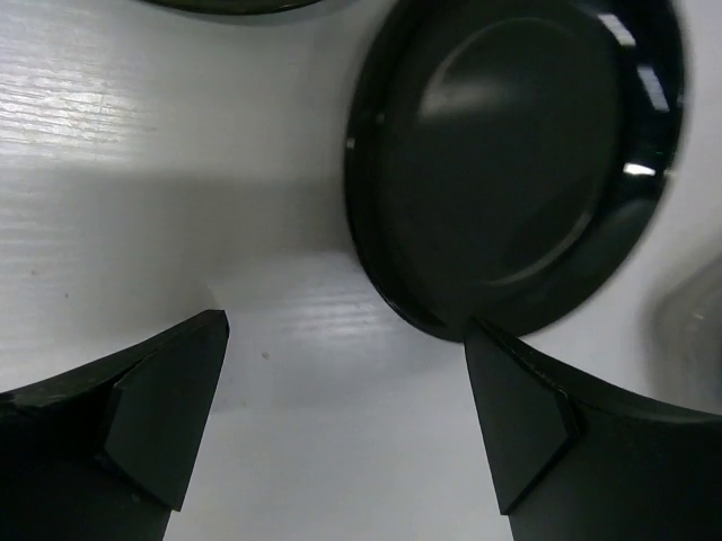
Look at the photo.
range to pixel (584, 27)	0.168 m
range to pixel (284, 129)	0.146 m
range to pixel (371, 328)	0.187 m
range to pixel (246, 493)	0.194 m
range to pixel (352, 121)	0.148 m
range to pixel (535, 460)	0.089 m
